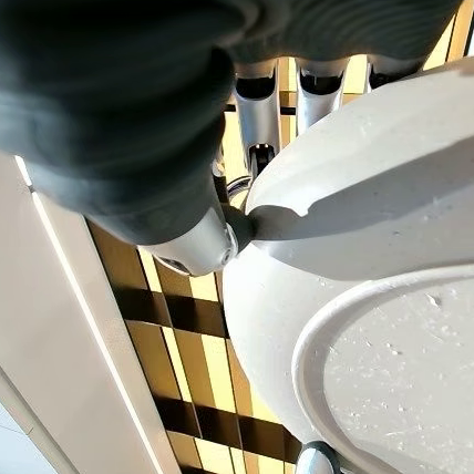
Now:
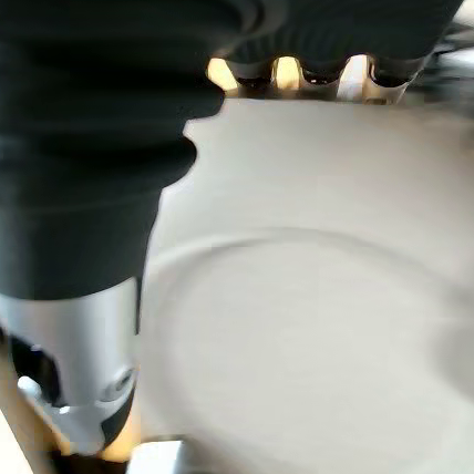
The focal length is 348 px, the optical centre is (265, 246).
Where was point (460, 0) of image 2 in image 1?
on the gripper
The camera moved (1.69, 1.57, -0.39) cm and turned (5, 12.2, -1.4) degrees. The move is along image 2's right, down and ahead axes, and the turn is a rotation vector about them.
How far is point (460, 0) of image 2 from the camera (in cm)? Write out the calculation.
Same point in image 1: it moves with the camera, so can't triangulate
Depth: about 6.0 cm
